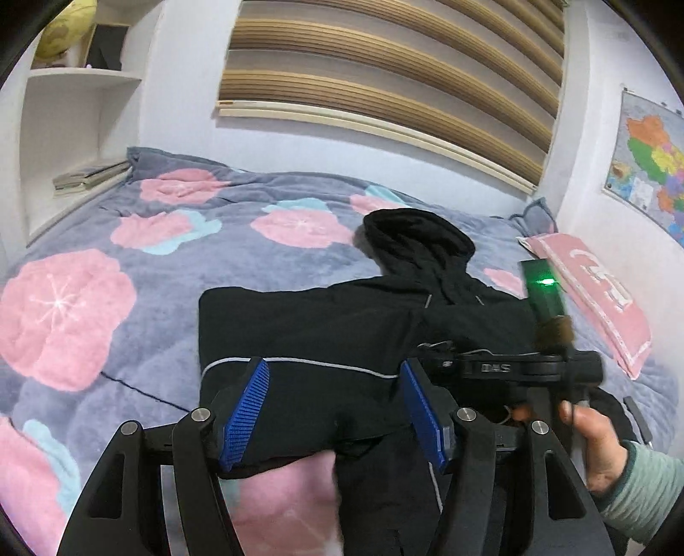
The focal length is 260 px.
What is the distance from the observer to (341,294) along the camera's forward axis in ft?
1.283

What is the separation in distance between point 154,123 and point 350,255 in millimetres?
862

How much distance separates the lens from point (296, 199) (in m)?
0.720

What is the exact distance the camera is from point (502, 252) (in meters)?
0.806

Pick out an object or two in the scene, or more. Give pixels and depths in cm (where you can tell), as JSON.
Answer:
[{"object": "grey piping", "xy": [340, 366], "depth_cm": 23.5}, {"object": "pink pillow", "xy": [599, 295]}, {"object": "black hoodie", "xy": [325, 329]}]

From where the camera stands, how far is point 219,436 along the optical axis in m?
0.066

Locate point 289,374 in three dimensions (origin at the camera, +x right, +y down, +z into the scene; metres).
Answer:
(-0.040, 0.071, 0.216)

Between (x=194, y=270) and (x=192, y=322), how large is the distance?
0.390ft

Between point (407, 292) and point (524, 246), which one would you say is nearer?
point (407, 292)

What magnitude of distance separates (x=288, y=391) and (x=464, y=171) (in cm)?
108.1

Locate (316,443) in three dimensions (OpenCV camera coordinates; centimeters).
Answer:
(-1.5, 11.6, 18.0)

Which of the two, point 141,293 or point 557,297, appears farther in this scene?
point 141,293

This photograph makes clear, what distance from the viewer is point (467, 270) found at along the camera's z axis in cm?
60.8

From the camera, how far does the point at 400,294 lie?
1.417 ft

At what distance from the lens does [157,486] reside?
0.174 ft

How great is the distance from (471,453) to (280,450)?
0.157 metres

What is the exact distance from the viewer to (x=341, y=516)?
149mm
